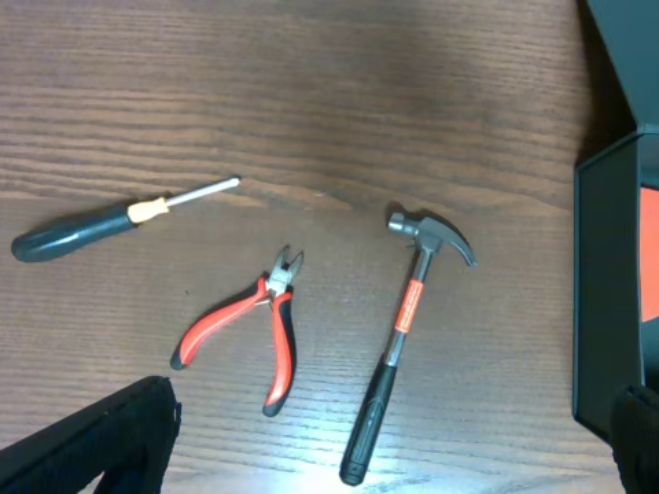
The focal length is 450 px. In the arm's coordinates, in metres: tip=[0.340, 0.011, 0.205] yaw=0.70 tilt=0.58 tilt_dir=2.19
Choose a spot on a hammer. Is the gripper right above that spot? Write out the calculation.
Hammer: at (430, 233)
Where the gripper would land: (376, 333)
Error right in the picture: about 0.036 m
Error up in the picture: about 0.069 m
Picture right, in the arm's axes = (cos(yaw), sin(yaw)) = (cos(0.70), sin(0.70)) = (0.765, 0.644)
Picture up, in the arm's axes = (-sin(yaw), cos(yaw)) = (-0.644, 0.765)
Move = error right * picture right + error up * picture up = 0.036 * (0.765, 0.644) + 0.069 * (-0.644, 0.765) = (-0.017, 0.076) m
Goal = tip + move = (0.340, 0.011) + (-0.017, 0.076) = (0.323, 0.087) m
Distance to move = sqrt((-0.017)^2 + 0.076^2) = 0.078 m
Lined up (within 0.02 m)? 0.078 >= 0.02, so no
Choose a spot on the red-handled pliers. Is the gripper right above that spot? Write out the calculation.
Red-handled pliers: at (269, 290)
Where the gripper would land: (376, 333)
Error right in the picture: about -0.072 m
Error up in the picture: about 0.029 m
Picture right, in the arm's axes = (cos(yaw), sin(yaw)) = (cos(0.70), sin(0.70)) = (0.765, 0.644)
Picture up, in the arm's axes = (-sin(yaw), cos(yaw)) = (-0.644, 0.765)
Move = error right * picture right + error up * picture up = -0.072 * (0.765, 0.644) + 0.029 * (-0.644, 0.765) = (-0.074, -0.024) m
Goal = tip + move = (0.340, 0.011) + (-0.074, -0.024) = (0.266, -0.013) m
Distance to move = sqrt((-0.074)^2 + (-0.024)^2) = 0.078 m
Lined up (within 0.02 m)? 0.078 >= 0.02, so no
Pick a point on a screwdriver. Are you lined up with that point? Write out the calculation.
Screwdriver: at (61, 238)
Where the gripper would land: (376, 333)
Error right in the picture: about -0.207 m
Error up in the picture: about 0.060 m
Picture right, in the arm's axes = (cos(yaw), sin(yaw)) = (cos(0.70), sin(0.70)) = (0.765, 0.644)
Picture up, in the arm's axes = (-sin(yaw), cos(yaw)) = (-0.644, 0.765)
Move = error right * picture right + error up * picture up = -0.207 * (0.765, 0.644) + 0.060 * (-0.644, 0.765) = (-0.197, -0.087) m
Goal = tip + move = (0.340, 0.011) + (-0.197, -0.087) = (0.143, -0.076) m
Distance to move = sqrt((-0.197)^2 + (-0.087)^2) = 0.215 m
Lined up (within 0.02 m)? 0.215 >= 0.02, so no
